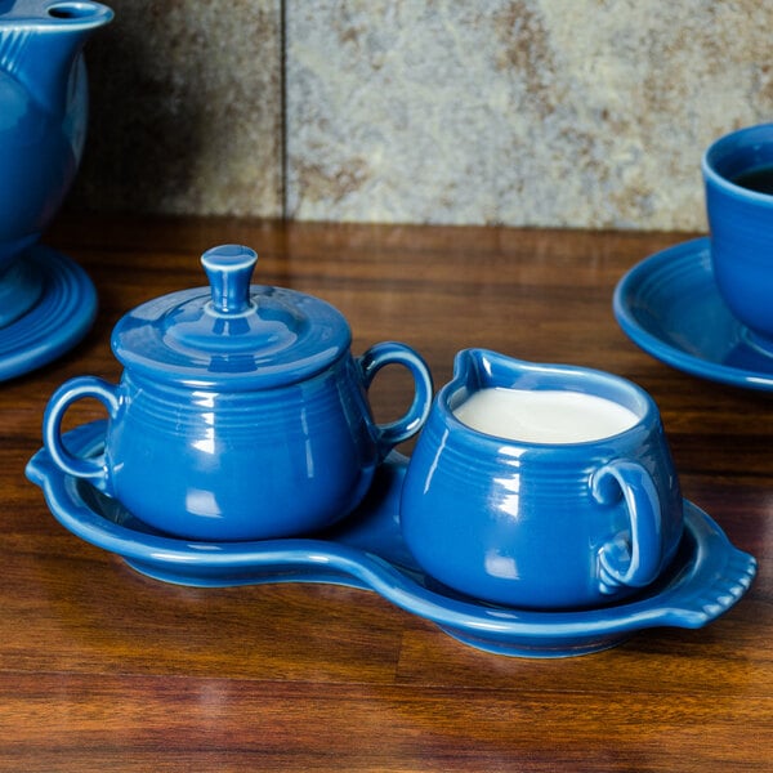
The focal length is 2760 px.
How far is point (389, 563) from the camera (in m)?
0.884
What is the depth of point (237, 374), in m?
0.890
